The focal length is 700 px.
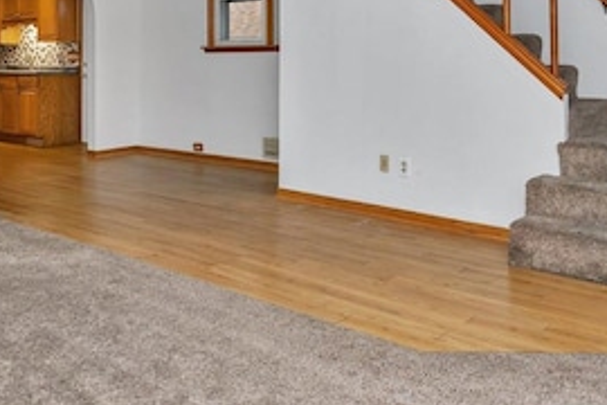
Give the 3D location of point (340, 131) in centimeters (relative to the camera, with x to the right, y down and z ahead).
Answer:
(26, -55, 540)

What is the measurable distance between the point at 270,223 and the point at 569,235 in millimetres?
1806

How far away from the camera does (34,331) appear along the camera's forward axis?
2.79 metres

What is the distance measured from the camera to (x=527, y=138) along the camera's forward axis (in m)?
4.61

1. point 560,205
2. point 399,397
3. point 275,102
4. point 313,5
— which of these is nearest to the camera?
point 399,397

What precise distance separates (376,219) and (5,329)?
297 cm

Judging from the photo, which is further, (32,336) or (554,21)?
(554,21)

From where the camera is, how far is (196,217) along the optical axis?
5.00m

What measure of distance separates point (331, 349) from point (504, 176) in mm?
2323

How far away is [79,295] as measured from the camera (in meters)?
3.24

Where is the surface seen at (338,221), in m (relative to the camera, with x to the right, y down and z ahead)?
(0.21, 0.11, 5.07)

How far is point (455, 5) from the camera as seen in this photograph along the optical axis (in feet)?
15.5

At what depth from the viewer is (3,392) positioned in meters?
2.28

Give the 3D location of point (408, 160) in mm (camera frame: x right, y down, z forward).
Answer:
(695, -310, 5115)

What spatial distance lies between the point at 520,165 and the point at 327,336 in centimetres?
223

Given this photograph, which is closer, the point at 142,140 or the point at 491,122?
the point at 491,122

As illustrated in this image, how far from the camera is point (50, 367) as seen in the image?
8.17 feet

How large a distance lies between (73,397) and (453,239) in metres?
2.98

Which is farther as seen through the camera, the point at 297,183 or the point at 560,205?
the point at 297,183

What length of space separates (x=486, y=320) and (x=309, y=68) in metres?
2.74

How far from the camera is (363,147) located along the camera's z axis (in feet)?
17.4

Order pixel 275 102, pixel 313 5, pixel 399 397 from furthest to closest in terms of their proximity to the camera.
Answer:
1. pixel 275 102
2. pixel 313 5
3. pixel 399 397

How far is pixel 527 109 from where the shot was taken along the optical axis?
457 centimetres
